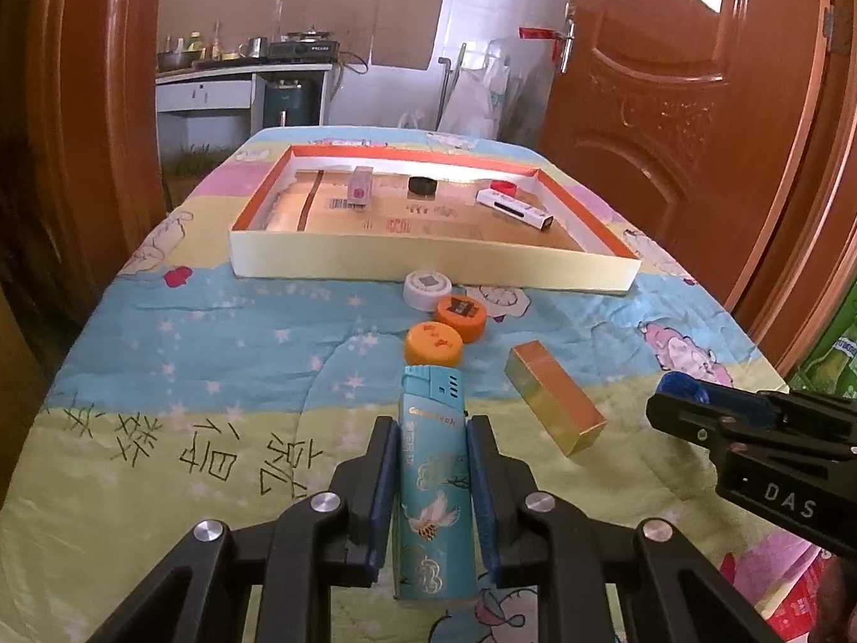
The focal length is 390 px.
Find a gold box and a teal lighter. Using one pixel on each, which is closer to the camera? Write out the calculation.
Gold box: pixel (559, 403), depth ≈ 16.8 cm
Teal lighter: pixel (432, 523), depth ≈ 10.1 cm
Depths: 10.1 < 16.8
Closer to the camera: teal lighter
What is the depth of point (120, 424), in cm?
12.9
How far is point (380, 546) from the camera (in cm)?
7.5
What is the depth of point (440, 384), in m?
0.132
